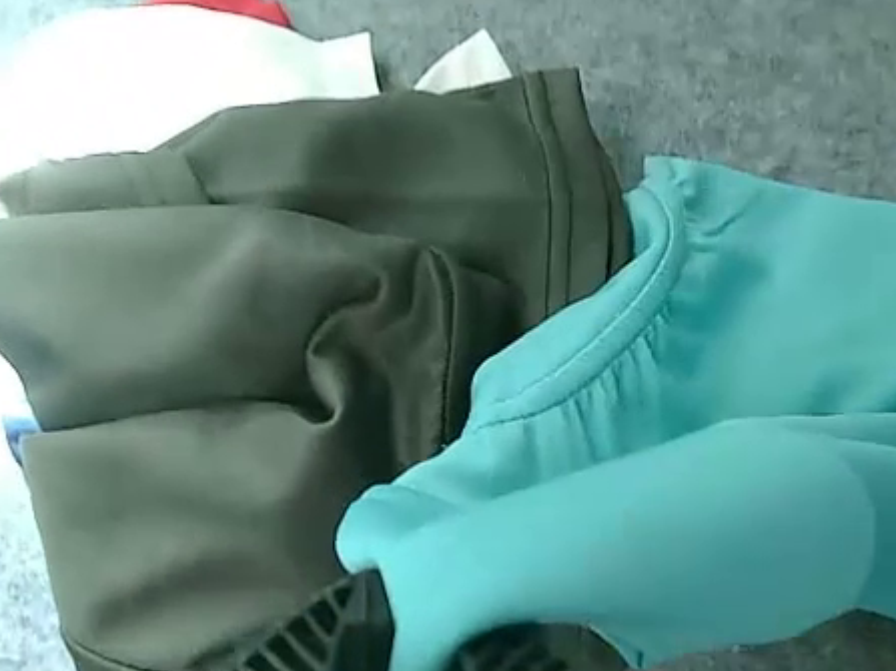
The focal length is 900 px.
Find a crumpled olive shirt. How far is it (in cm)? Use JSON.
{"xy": [241, 365], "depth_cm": 24.4}
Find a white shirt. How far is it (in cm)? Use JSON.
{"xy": [221, 75], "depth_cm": 33.6}
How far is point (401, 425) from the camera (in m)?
0.25
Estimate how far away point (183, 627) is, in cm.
24.8
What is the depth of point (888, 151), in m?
0.32
